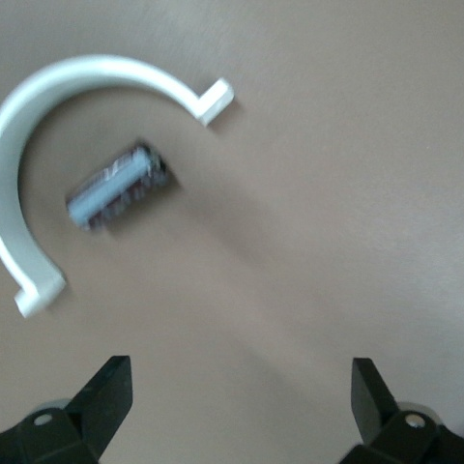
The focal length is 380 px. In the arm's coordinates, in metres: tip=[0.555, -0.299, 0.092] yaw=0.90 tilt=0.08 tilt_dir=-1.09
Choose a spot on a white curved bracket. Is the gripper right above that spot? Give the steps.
White curved bracket: at (67, 77)
Where the gripper would land: (255, 301)
Gap right in the picture ≈ -0.104 m
Gap up in the picture ≈ 0.147 m
Picture right, in the arm's axes = (cos(yaw), sin(yaw)) = (cos(0.90), sin(0.90)) = (0.622, 0.783)
Picture up, in the arm's axes = (-sin(yaw), cos(yaw)) = (-0.783, 0.622)
Move = gap right · picture right + gap up · picture up = -0.104 · (0.622, 0.783) + 0.147 · (-0.783, 0.622) = (-0.180, 0.010) m
Target = tip + move = (0.555, -0.299) + (-0.180, 0.010) = (0.375, -0.289) m
Distance to move = √((-0.180)² + 0.010²) = 0.180 m
Lined up (within 0.02 m)? 0.180 ≥ 0.02, so no
